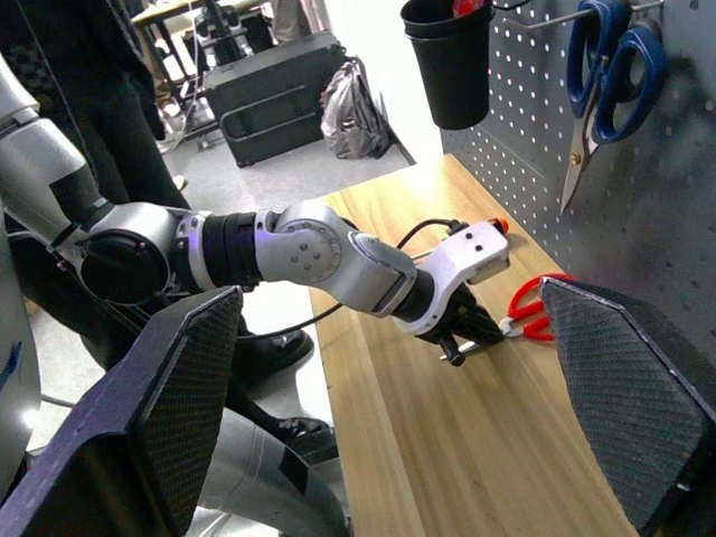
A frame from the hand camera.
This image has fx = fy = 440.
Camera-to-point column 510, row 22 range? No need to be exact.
Roughly 0.41 m.
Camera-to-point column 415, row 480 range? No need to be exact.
Roughly 0.36 m.
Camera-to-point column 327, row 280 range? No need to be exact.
Roughly 0.34 m.
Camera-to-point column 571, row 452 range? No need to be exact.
Roughly 0.35 m.
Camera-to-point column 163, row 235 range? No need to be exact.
Roughly 0.32 m.
